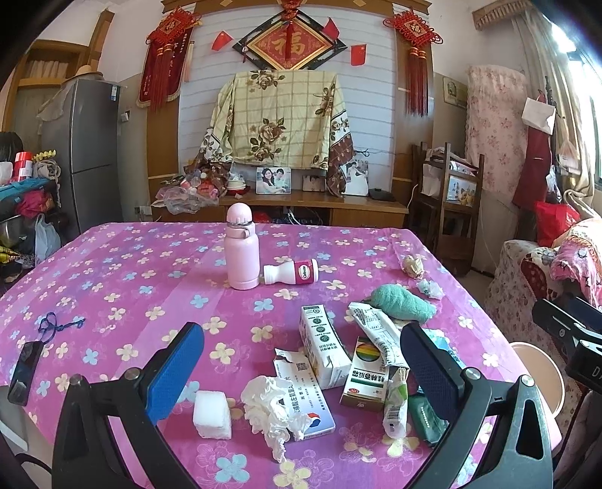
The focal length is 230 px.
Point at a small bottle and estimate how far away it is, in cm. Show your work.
Location: (291, 272)
Edges: (263, 276), (317, 270)
Size in pixels = sqrt((317 - 263)**2 + (276 - 270)**2) = 54 px
Actual size ~ 11.0 cm
Depth = focal length * actual size / size in pixels = 230 * 11.0 / 54 = 46.9 cm
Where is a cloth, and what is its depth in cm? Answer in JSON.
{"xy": [285, 117], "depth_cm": 140.3}
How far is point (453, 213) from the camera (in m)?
1.326
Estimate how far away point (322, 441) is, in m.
0.191
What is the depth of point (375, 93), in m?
1.391
